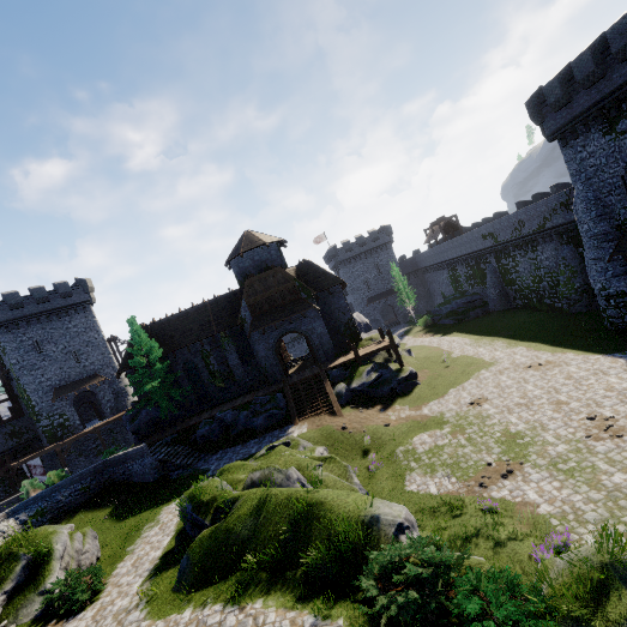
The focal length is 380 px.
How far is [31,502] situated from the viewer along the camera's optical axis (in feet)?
76.4

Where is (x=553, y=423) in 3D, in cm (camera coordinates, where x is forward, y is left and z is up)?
(1753, -1101, -509)

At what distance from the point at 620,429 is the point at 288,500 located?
44.4ft

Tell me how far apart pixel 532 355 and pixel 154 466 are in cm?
2724

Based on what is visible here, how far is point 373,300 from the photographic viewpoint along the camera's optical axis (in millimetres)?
67780

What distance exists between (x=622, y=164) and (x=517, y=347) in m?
13.7

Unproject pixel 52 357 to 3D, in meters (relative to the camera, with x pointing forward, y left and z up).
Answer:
(43.62, 29.92, -5.14)

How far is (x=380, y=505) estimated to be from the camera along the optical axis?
11120 mm

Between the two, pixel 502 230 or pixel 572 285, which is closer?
pixel 572 285

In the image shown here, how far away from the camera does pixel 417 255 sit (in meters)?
68.6

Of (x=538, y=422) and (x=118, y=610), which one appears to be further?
(x=538, y=422)

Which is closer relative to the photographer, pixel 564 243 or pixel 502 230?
pixel 564 243

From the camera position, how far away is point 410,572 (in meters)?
7.93

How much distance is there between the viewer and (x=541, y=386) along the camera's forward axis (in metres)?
21.7

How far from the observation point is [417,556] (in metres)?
8.55

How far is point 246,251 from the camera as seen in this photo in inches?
1379

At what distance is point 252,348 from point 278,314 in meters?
3.62

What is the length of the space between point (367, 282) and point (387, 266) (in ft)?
15.0

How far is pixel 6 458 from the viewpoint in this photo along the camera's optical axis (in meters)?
37.5

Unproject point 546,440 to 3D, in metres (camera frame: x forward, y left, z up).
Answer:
(16.48, -10.06, -5.52)

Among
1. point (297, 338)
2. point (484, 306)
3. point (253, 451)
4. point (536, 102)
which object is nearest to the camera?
point (253, 451)

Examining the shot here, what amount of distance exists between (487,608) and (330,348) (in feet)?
83.2

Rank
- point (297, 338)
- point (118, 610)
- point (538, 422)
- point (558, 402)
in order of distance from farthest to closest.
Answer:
point (297, 338)
point (558, 402)
point (538, 422)
point (118, 610)
